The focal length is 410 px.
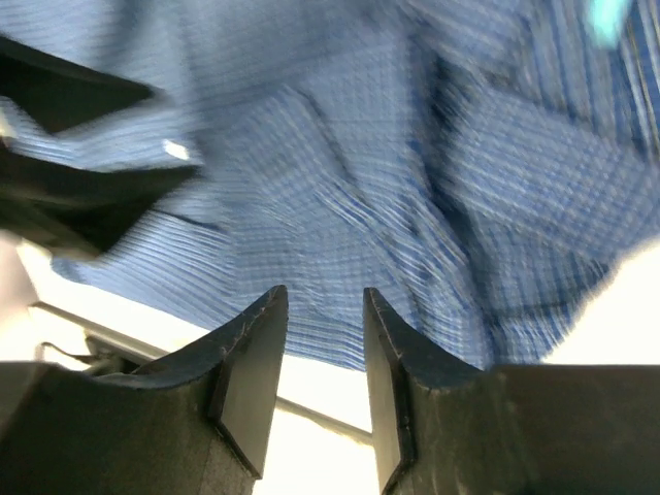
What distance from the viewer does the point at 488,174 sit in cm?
18.4

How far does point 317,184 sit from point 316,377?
0.593 ft

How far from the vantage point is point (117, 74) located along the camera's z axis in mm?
330

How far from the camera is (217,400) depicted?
0.071 meters

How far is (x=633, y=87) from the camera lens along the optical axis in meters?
0.151

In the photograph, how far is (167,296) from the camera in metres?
0.405

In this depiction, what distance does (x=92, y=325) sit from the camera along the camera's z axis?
59.3 centimetres

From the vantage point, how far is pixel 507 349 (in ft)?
0.718

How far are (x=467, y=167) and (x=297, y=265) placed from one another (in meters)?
0.128

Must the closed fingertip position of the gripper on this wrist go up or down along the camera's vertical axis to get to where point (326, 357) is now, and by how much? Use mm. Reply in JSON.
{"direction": "down", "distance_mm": 57}

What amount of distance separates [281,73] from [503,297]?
18.0 cm

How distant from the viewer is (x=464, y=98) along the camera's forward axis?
0.591 ft

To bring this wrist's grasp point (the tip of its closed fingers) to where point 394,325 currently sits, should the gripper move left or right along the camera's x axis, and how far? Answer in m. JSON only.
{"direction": "right", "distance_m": 0.020}

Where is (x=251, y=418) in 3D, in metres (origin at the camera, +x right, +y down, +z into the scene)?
(-0.021, 0.042, 0.096)

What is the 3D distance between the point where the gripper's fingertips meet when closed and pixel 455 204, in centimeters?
9.0

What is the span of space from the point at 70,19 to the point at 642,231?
41.9cm

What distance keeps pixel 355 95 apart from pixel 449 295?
0.365 ft

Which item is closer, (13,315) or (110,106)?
(110,106)

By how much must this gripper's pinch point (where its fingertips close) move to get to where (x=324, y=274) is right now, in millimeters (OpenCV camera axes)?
(-4, 0, 107)

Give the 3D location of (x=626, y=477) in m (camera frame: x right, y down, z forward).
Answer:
(0.020, 0.017, 0.028)

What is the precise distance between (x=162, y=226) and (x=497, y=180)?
303 millimetres

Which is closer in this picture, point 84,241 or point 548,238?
point 548,238

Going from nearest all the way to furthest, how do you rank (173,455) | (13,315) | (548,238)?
1. (173,455)
2. (548,238)
3. (13,315)

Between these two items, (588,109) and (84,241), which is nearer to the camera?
(588,109)

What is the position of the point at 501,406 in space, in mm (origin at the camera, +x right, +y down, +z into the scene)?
(14, 13, 33)

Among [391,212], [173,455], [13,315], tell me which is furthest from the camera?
[13,315]

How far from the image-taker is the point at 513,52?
163 millimetres
